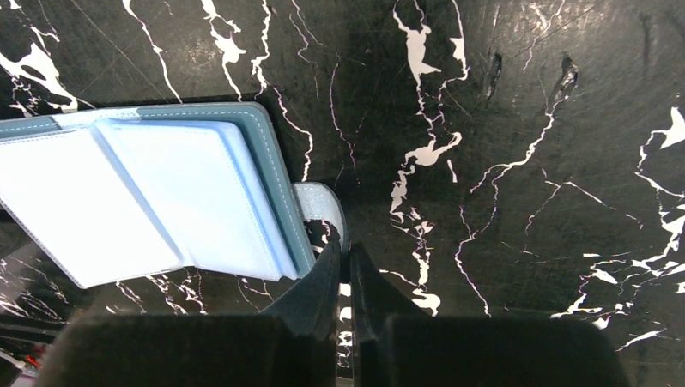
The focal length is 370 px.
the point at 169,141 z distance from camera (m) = 0.156
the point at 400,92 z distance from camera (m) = 0.128
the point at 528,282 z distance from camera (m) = 0.176
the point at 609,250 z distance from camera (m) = 0.152
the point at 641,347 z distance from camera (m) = 0.191
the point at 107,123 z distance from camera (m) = 0.159
